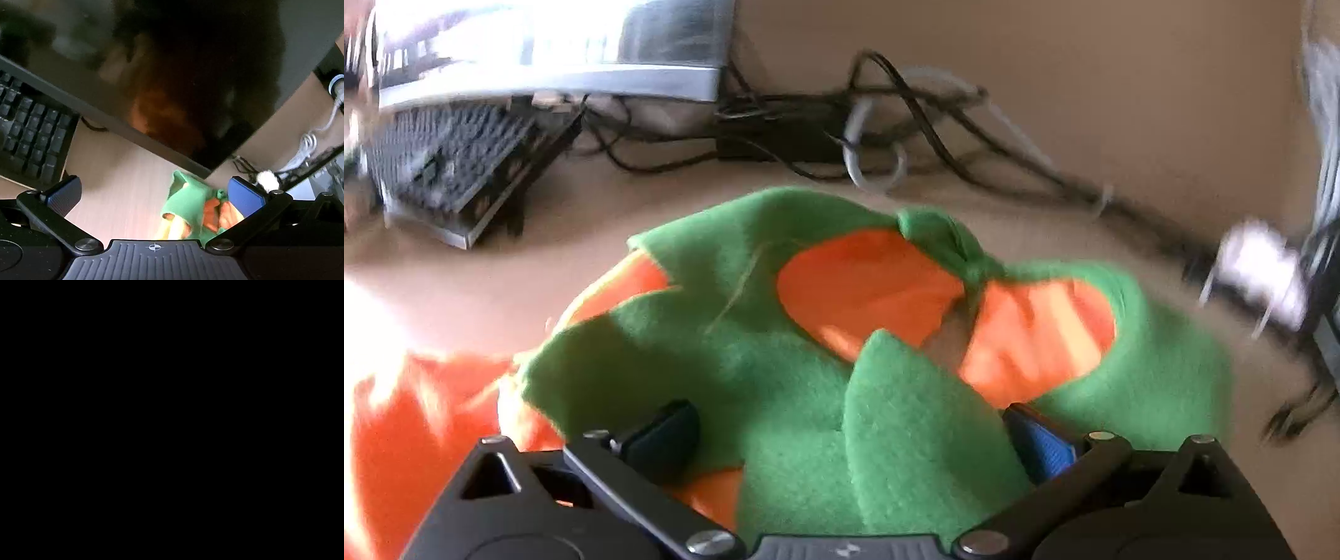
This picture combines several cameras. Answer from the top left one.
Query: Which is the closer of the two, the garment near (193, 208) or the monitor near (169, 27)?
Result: monitor
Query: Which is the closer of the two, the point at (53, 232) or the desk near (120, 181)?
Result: point at (53, 232)
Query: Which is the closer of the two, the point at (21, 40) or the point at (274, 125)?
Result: point at (21, 40)
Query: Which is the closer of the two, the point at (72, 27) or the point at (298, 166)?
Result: point at (72, 27)
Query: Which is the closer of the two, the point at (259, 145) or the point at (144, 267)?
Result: point at (144, 267)
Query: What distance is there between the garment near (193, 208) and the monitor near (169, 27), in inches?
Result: 9.9
